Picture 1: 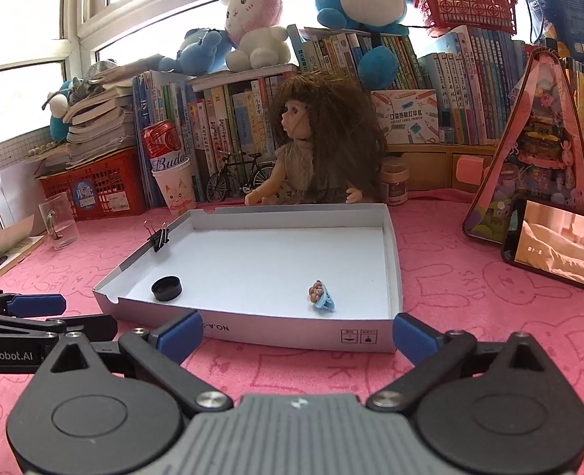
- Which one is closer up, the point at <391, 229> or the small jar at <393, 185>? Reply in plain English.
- Of the point at <391, 229> and the small jar at <393, 185>, the one in front from the camera's view is the point at <391, 229>.
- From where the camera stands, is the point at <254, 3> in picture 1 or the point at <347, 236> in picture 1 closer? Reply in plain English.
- Of the point at <254, 3> in picture 1 and the point at <347, 236> in picture 1, the lower depth value goes to the point at <347, 236> in picture 1.
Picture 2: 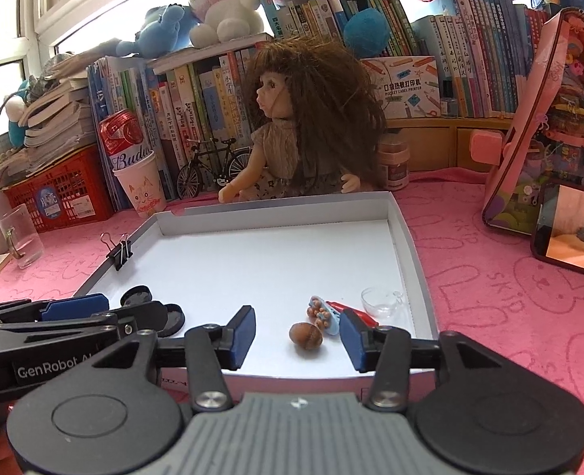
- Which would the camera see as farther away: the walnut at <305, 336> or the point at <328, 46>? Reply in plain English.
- Looking at the walnut at <305, 336> and the point at <328, 46>, the one further back is the point at <328, 46>.
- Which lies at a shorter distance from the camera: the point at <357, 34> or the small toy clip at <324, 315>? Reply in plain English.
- Of the point at <357, 34> and the small toy clip at <324, 315>, the camera is closer to the small toy clip at <324, 315>.
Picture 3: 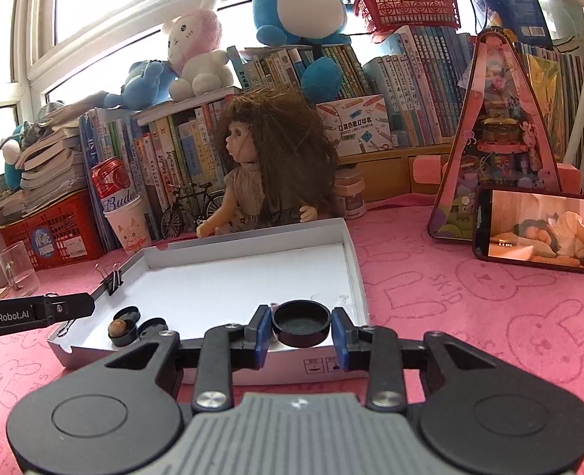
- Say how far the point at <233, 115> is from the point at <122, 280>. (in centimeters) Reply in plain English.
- Straight-line distance, the point at <233, 115> to the point at <122, 280>: 27 cm.
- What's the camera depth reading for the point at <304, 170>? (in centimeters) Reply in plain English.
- The photo places the point at <304, 170> at a depth of 40 cm.
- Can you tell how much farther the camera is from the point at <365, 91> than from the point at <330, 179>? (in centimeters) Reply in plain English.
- Along the optical axis, the point at <365, 91> lies beyond the point at <330, 179> by 9 cm.
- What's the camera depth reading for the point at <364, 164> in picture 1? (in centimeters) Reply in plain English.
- In camera coordinates, the point at <364, 164> in picture 1 has a depth of 42 cm.
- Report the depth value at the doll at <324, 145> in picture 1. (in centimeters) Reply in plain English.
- The doll at <324, 145> in picture 1 appears at a camera distance of 41 cm.
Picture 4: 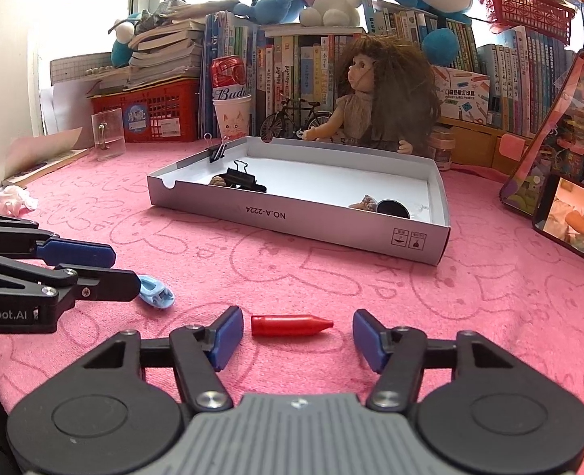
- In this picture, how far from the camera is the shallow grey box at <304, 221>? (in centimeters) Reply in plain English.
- The shallow grey box at <304, 221> sits 25 cm from the camera.
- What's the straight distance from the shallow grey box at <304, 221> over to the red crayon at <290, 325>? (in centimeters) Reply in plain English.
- Straight-line distance, the shallow grey box at <304, 221> to the red crayon at <290, 325>: 11 cm.
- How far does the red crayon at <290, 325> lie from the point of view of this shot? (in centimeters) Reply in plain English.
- By my estimate, the red crayon at <290, 325> is 16 cm from the camera.
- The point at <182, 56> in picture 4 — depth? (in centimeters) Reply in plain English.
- The camera is separated from the point at <182, 56> in picture 4 by 55 cm.
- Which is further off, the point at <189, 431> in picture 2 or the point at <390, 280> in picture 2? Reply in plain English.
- Between the point at <189, 431> in picture 2 and the point at <390, 280> in picture 2, the one lying at greater depth is the point at <390, 280> in picture 2.
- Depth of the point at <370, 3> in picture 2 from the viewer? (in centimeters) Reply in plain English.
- The point at <370, 3> in picture 2 has a depth from the camera of 36 cm.
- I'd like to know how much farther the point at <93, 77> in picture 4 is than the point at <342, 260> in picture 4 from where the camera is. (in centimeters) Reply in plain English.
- Taking the point at <342, 260> in picture 4 as the reference, the point at <93, 77> in picture 4 is farther away by 37 cm.
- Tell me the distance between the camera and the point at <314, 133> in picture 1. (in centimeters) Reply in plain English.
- Measured from the camera, the point at <314, 133> in picture 1 is 42 cm away.
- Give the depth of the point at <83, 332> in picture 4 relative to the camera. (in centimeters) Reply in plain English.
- The distance between the camera and the point at <83, 332> in picture 4 comes out to 15 cm.
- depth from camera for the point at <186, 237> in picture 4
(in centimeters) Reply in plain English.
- The point at <186, 237> in picture 4 lies at roughly 26 cm from the camera.
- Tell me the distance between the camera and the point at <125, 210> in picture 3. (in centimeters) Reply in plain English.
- The range from the camera to the point at <125, 210> in picture 3 is 48 cm.
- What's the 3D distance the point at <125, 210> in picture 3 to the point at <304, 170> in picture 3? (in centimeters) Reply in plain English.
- The distance separating the point at <125, 210> in picture 3 and the point at <304, 170> in picture 3 is roughly 33 cm.
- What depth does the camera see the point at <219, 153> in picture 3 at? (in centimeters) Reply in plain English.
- The distance from the camera to the point at <219, 153> in picture 3 is 49 cm.
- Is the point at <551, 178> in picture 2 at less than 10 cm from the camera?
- No
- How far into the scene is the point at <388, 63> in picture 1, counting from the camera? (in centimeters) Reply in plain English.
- In camera coordinates, the point at <388, 63> in picture 1 has a depth of 44 cm.
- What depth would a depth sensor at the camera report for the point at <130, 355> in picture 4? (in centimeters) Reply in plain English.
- The distance from the camera to the point at <130, 355> in picture 4 is 7 cm.
